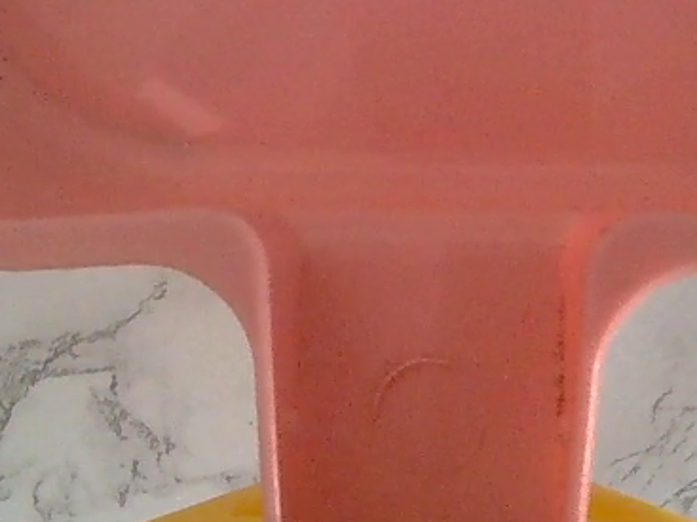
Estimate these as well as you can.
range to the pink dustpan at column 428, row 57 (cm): 8.9
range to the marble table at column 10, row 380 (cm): 14.1
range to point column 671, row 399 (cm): 12.7
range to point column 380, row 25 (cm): 8.9
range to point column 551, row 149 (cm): 8.7
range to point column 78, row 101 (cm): 9.4
